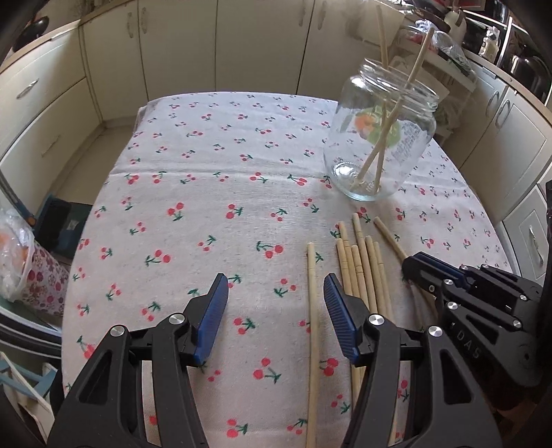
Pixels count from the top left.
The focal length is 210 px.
**I'd like the distance from the camera to the point at (296, 104). Round it. Tell me briefly.**
It's about 29 cm away.

**The point at (312, 362) to the point at (307, 292), how far? Round it. Tell me briefly.**
Estimated: 5 cm.

**Is it the case that the point at (307, 292) is closer to the camera than the point at (234, 143)?**
yes

**Along the viewing direction, how far away is the point at (153, 278)? Round it. Tell me briefly.**
12 cm, roughly.

**I want to know how far the point at (312, 362) is from the camera. Round it. Tell me briefly.**
The depth is 11 cm.

**Compute the depth of the point at (267, 288) in camera coordinates. Round it. Tell me briefly.**
13 cm, roughly.

**How far is the point at (153, 278) from the point at (267, 288)? Round it. Tell me briefly.**
Estimated: 8 cm.

**Guess how far the point at (303, 375) is from the lens. Round it. Tell me briefly.**
10 cm from the camera.

